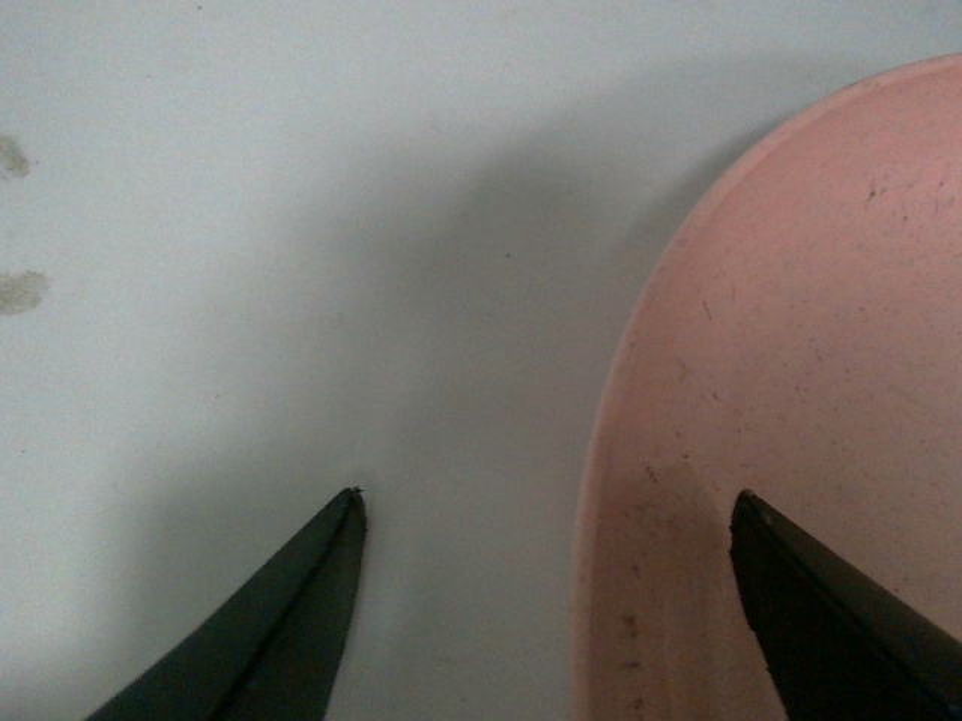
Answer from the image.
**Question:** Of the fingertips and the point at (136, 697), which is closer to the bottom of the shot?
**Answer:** the point at (136, 697)

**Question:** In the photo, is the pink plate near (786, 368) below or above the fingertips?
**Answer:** above

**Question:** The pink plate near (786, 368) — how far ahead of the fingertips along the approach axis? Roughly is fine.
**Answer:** 23 millimetres

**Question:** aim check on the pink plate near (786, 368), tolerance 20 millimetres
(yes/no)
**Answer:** no

